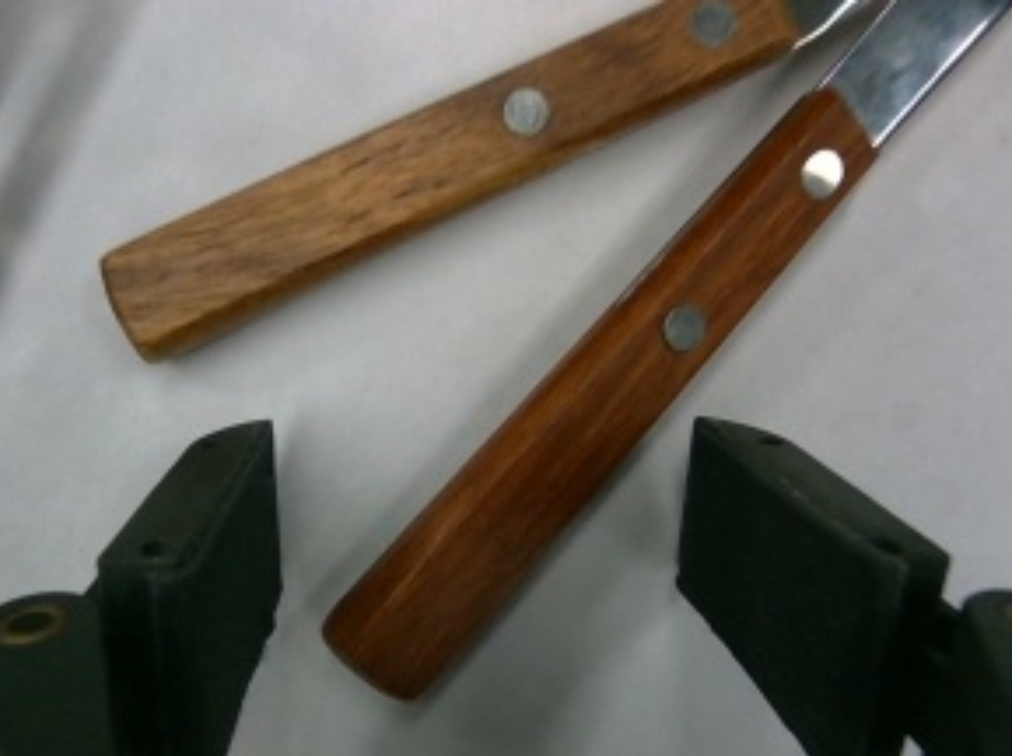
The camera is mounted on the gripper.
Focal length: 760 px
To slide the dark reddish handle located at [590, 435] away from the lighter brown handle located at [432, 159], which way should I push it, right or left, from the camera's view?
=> right
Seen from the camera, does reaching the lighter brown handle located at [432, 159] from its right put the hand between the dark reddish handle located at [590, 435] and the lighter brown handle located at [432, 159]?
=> yes
